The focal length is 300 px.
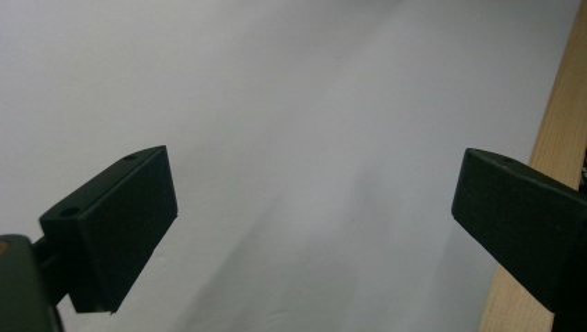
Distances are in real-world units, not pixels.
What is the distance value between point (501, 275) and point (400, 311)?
0.049 metres

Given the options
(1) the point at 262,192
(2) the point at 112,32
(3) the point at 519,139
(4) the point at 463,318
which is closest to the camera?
(4) the point at 463,318

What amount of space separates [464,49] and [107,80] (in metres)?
0.246

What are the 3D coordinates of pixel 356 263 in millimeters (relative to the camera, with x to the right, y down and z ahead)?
(28, 42, 129)

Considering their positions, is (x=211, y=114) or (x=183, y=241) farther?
(x=211, y=114)

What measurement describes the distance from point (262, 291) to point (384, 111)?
0.398 feet

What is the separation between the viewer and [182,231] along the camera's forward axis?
5.37 inches

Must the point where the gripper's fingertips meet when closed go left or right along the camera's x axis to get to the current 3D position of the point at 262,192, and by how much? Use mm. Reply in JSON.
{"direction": "left", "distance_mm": 25}

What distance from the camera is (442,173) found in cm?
15.6

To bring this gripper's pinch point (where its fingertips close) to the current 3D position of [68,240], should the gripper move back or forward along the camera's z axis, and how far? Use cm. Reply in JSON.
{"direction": "back", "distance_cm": 5.1}

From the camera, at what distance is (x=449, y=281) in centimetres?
12.5

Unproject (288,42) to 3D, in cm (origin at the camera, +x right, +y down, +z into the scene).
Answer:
(-0.2, -8.9, 21.5)

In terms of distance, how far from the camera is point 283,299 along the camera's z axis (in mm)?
120

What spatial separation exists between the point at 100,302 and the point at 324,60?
0.184 metres

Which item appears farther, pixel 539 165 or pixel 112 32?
pixel 112 32

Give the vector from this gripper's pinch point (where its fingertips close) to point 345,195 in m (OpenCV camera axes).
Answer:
(0.015, 0.008, 0.035)

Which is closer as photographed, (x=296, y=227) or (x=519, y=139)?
(x=296, y=227)

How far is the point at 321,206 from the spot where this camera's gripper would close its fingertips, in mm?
34

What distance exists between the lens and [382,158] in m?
0.160

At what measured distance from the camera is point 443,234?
0.137m

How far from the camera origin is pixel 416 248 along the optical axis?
13.3 cm

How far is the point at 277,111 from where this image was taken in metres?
0.178

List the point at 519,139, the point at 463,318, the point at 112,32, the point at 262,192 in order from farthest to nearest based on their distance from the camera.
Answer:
the point at 112,32 → the point at 519,139 → the point at 262,192 → the point at 463,318

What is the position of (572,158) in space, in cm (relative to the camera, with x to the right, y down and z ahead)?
(15.4, -0.4, 16.3)

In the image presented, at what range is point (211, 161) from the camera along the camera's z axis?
0.159m

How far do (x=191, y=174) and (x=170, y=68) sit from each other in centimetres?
8.9

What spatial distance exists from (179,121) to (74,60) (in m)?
0.101
